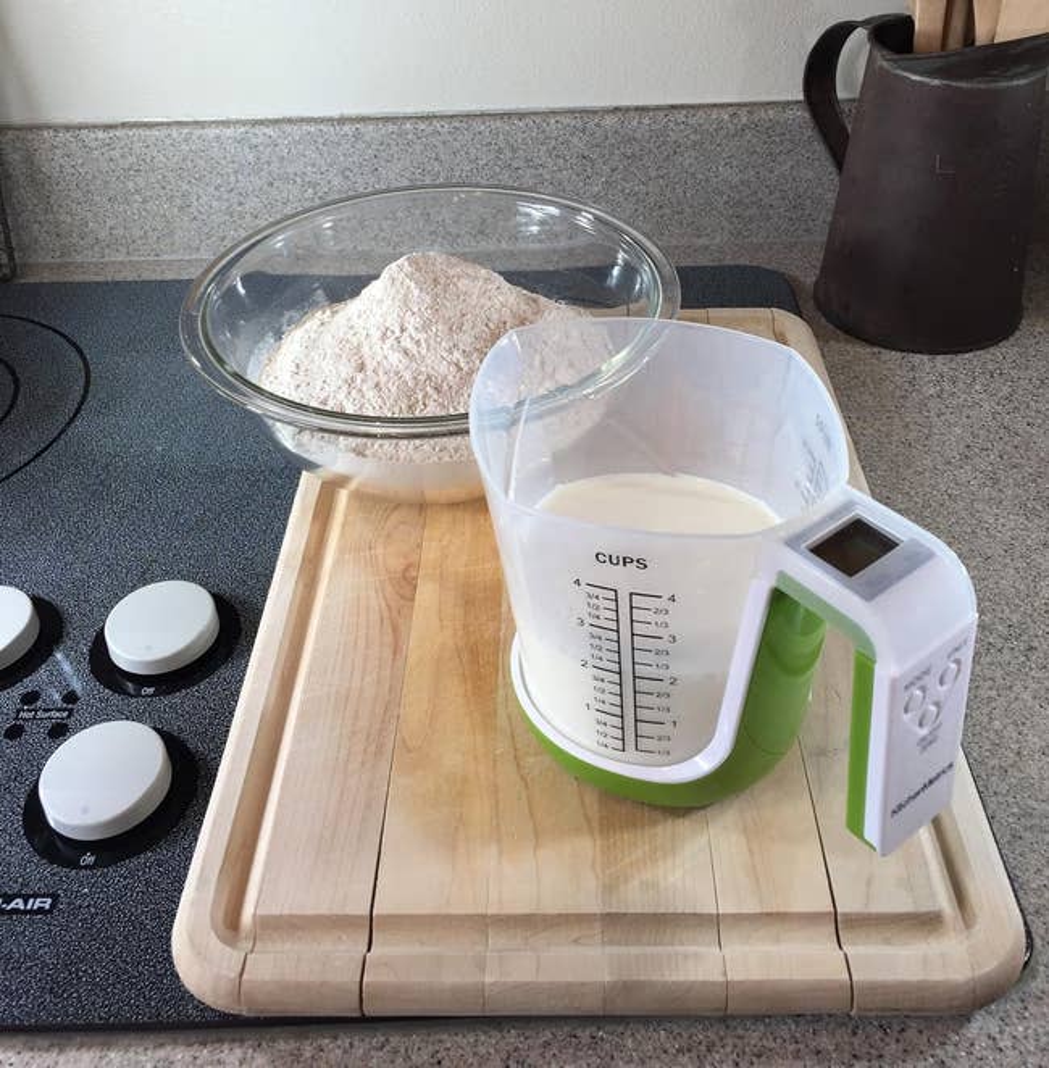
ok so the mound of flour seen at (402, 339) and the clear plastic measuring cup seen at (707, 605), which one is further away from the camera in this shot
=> I'd go with the mound of flour.
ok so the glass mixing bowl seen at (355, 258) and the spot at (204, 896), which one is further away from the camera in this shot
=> I'd go with the glass mixing bowl seen at (355, 258).
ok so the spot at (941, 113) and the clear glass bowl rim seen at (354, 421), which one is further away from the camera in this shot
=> I'd go with the spot at (941, 113).
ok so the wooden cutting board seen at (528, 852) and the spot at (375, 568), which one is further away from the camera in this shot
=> I'd go with the spot at (375, 568).
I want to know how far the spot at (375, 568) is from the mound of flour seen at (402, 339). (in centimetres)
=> Estimated: 11.3 cm.
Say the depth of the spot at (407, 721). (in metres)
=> That's 0.714 m.
